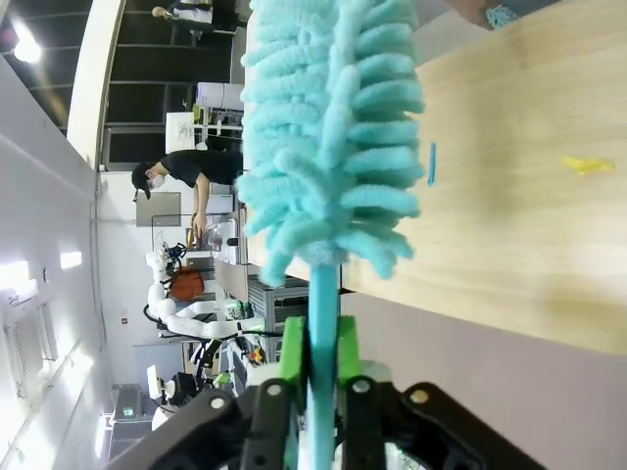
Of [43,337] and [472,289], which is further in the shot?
[43,337]

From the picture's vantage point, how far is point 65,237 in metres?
3.61

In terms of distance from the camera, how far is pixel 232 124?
14.808 ft

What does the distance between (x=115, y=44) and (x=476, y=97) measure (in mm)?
6504

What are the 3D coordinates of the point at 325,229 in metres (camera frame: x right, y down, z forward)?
(0.004, -0.004, 0.109)

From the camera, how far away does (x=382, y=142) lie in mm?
108

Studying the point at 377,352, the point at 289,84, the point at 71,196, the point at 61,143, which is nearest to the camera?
the point at 289,84

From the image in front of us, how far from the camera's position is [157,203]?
5761 millimetres

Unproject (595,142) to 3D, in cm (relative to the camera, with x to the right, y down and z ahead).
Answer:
(14.6, -5.2, 13.8)

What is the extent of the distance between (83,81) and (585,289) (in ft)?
20.82

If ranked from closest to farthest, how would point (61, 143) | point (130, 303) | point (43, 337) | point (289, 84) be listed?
point (289, 84) < point (43, 337) < point (61, 143) < point (130, 303)

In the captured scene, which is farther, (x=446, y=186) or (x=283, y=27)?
(x=446, y=186)

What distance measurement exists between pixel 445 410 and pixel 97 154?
20.428 ft

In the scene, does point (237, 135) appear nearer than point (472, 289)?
No

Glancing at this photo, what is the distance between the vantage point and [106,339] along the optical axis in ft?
17.57

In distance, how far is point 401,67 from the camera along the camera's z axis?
0.10 m

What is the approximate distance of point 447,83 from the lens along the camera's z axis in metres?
0.23

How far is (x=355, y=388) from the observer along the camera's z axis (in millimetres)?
101

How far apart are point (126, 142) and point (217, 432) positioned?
6.43 metres

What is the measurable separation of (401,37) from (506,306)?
0.17 metres

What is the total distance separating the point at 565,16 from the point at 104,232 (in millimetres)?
6393

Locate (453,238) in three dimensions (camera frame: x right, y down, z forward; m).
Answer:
(0.099, -0.003, 0.241)

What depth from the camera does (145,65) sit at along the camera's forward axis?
504.0 centimetres
